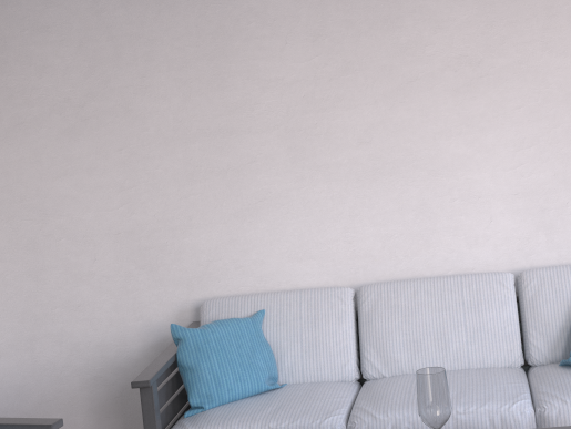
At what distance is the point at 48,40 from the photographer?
14.7 ft

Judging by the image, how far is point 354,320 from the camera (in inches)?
162

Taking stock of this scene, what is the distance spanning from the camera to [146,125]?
14.6ft

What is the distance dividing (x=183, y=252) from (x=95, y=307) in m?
0.47

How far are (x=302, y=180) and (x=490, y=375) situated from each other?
46.8 inches

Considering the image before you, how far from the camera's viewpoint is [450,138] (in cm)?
419

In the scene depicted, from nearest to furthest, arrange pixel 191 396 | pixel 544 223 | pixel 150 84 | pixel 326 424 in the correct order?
pixel 326 424, pixel 191 396, pixel 544 223, pixel 150 84

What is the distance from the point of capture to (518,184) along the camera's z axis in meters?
4.15

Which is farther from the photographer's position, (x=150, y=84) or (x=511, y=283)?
(x=150, y=84)

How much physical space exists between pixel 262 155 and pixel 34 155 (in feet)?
3.38

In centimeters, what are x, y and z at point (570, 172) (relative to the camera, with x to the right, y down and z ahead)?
(122, -18, 410)

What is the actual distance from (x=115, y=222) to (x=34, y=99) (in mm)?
659

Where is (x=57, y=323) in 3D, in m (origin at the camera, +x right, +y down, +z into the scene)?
(-1.01, 0.48, 4.60)

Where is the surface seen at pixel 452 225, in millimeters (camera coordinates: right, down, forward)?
(723, 50, 4219)

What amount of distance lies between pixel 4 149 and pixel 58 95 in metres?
0.34

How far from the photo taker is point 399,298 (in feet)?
13.4

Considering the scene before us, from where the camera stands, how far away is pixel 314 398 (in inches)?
150

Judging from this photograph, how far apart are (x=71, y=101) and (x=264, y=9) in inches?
37.8

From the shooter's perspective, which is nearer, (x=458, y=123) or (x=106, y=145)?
(x=458, y=123)

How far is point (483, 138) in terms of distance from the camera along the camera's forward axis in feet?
13.7

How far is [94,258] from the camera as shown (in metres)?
4.54

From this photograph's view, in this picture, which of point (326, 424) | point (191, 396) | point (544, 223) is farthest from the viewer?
point (544, 223)

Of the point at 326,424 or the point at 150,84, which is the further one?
the point at 150,84
